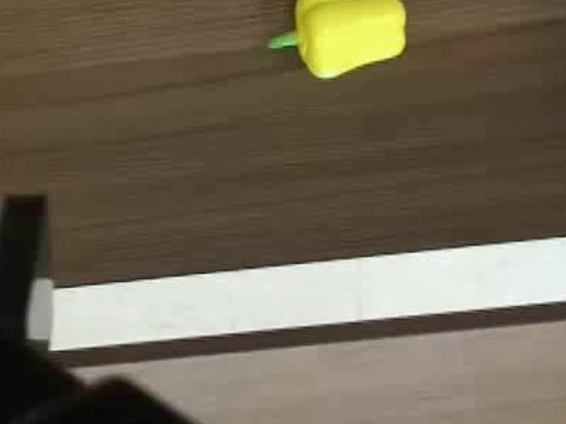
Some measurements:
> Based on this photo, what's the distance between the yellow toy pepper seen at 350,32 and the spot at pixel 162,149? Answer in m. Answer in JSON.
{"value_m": 0.146}
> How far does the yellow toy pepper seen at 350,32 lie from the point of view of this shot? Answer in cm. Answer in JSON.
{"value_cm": 57.3}
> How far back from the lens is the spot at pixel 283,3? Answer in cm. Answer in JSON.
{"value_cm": 59.2}
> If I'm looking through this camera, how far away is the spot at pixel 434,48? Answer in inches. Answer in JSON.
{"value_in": 24.3}
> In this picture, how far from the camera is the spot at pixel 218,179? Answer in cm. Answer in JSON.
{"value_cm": 65.9}
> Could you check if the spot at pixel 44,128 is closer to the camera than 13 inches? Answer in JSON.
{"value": false}
